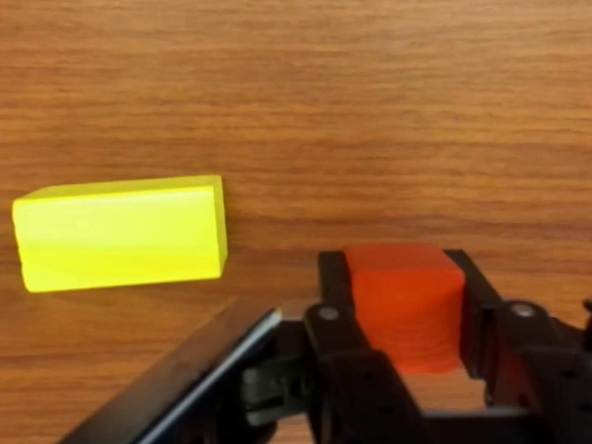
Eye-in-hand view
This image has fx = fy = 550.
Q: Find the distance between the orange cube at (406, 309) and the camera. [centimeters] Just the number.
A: 14.8
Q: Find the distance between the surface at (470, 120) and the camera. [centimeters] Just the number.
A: 20.1
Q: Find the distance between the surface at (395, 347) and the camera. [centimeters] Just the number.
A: 14.8
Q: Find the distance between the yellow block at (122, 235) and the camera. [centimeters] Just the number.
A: 17.2
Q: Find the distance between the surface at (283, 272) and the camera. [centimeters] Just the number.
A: 21.1
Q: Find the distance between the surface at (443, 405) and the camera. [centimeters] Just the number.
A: 22.7
